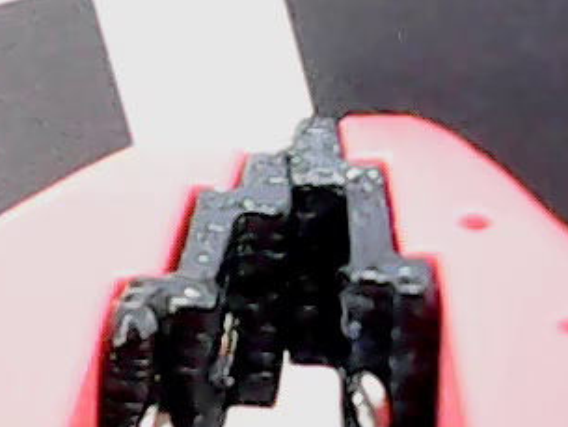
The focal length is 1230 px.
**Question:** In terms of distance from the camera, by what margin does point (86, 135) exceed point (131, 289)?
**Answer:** 3.9 cm.

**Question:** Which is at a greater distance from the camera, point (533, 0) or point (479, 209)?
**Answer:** Point (533, 0).

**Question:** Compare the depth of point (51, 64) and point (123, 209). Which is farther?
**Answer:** Point (51, 64).

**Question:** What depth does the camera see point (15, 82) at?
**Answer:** 11.9 cm.

